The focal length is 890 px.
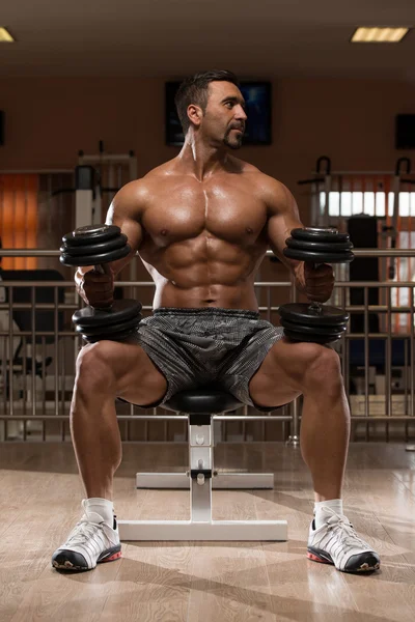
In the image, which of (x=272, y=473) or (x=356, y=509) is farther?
(x=272, y=473)

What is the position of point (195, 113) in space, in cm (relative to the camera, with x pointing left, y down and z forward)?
(3, -55, 250)

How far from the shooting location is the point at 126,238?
2.04m

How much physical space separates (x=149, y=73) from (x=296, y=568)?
6974 mm

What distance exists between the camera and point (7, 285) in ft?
13.1

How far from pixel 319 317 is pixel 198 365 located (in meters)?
0.38

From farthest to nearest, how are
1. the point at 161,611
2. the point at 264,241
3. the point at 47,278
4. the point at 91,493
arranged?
the point at 47,278 → the point at 264,241 → the point at 91,493 → the point at 161,611

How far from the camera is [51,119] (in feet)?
28.3

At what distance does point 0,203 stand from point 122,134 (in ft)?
4.49

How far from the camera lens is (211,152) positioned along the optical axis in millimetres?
2510

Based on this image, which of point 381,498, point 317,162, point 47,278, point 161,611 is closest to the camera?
point 161,611

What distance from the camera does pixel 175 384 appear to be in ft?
7.36

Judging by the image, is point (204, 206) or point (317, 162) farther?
point (317, 162)

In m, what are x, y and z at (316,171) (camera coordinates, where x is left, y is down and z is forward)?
(-1.03, -1.32, 8.43)

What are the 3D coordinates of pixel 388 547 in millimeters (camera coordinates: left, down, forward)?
(-457, 598, 2252)

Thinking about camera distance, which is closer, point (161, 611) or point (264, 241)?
point (161, 611)

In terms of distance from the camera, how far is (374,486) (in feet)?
10.3

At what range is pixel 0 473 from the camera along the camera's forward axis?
3.39 meters

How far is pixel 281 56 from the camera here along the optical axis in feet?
25.5

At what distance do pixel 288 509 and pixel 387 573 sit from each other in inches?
30.5

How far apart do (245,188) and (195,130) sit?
0.75ft

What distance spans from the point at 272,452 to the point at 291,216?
5.53 feet

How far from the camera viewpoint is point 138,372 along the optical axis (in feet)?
7.13
